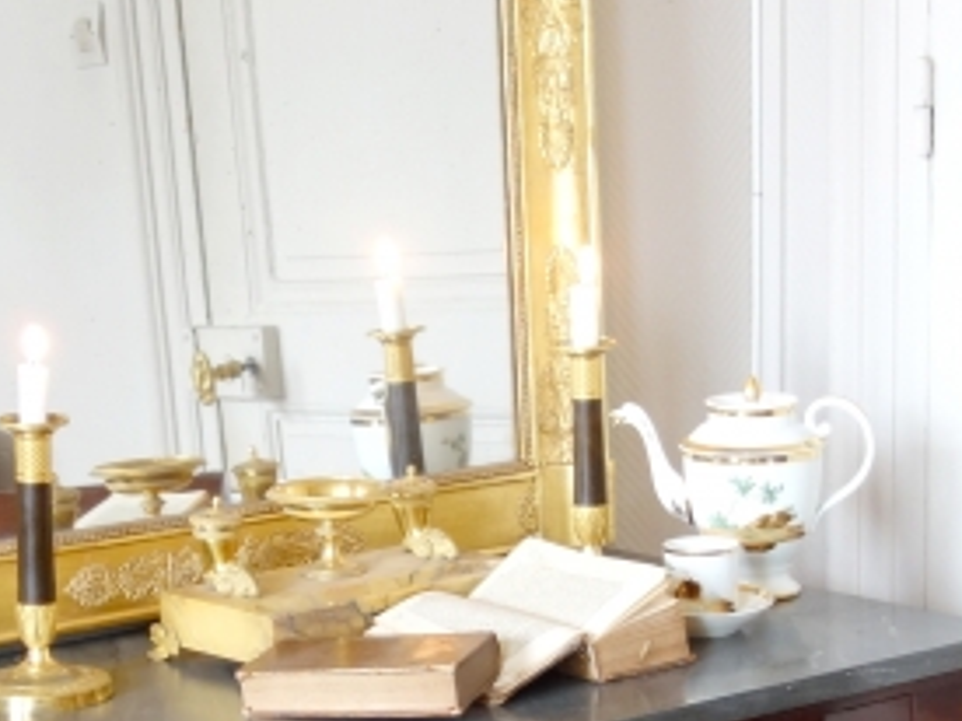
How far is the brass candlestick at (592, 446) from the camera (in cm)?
256.6
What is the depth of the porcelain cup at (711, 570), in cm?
250.4
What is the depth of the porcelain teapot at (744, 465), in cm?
258.4
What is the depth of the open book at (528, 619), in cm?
236.5
